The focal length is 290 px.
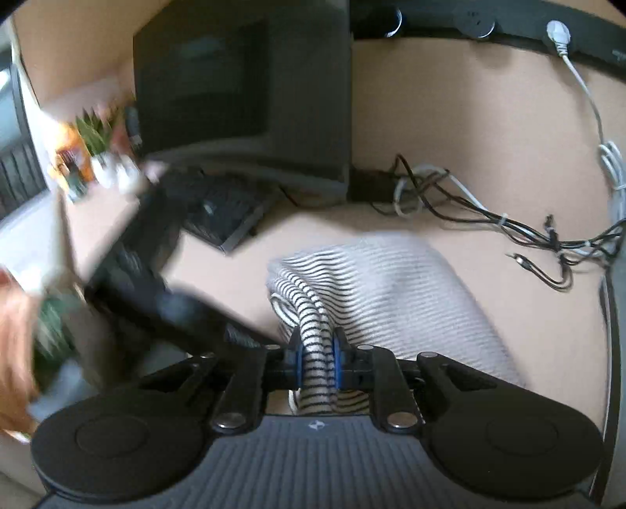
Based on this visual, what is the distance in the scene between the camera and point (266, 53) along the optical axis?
305 mm

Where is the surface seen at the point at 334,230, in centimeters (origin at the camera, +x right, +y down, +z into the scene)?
(3.0, -5.5, 44.6)

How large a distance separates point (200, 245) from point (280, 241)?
0.13 m

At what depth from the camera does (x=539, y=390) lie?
0.20 meters

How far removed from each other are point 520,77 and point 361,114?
291 millimetres

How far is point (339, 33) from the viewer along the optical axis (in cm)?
23.5

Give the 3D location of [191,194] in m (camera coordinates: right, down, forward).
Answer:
(-0.239, -0.141, 0.524)

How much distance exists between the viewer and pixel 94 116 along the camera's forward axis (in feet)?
2.82

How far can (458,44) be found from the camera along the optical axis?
299mm

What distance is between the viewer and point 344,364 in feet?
0.30

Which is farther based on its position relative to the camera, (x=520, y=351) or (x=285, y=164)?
(x=285, y=164)

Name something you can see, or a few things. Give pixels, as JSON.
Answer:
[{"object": "bunched striped garment", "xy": [375, 290]}]

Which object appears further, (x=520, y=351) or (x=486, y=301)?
(x=486, y=301)

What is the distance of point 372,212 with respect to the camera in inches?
18.59

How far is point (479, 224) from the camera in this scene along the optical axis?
0.41m

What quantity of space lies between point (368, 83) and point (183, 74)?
1.144ft

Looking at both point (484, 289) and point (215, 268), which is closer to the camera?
point (484, 289)

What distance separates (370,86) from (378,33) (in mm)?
104
